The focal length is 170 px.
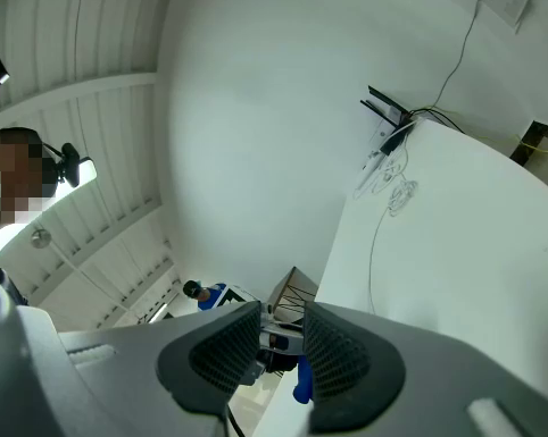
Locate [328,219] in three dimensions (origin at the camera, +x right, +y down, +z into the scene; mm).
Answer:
(383, 8, 1177)

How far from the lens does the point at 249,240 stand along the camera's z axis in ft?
5.591

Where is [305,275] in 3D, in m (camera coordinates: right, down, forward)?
(0.307, 0.566, 1.633)

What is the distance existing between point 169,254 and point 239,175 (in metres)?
3.020

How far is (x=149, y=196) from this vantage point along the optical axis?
2142 millimetres

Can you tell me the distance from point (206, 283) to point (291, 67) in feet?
11.304

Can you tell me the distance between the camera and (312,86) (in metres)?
0.761

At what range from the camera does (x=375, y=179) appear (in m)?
0.629

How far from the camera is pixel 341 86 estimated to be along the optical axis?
69.9 centimetres

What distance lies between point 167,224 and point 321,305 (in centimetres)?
295.1

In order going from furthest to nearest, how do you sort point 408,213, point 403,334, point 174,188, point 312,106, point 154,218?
point 154,218, point 174,188, point 312,106, point 408,213, point 403,334

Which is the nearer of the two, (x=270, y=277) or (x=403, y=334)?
(x=403, y=334)

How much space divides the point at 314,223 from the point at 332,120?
70.8cm

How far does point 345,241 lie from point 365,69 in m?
0.817

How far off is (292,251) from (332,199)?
0.647 meters

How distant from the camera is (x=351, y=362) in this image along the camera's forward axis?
0.057 m

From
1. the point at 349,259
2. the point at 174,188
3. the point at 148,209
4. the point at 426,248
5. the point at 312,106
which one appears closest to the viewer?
the point at 426,248

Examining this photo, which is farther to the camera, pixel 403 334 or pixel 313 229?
pixel 313 229

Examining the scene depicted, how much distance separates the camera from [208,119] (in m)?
1.149

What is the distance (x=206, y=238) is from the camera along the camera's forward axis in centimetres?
210.5

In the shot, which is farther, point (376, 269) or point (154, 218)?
point (154, 218)

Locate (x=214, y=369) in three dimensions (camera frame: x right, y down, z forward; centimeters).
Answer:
(-3.0, 7.3, 6.5)

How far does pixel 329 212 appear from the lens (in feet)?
3.752
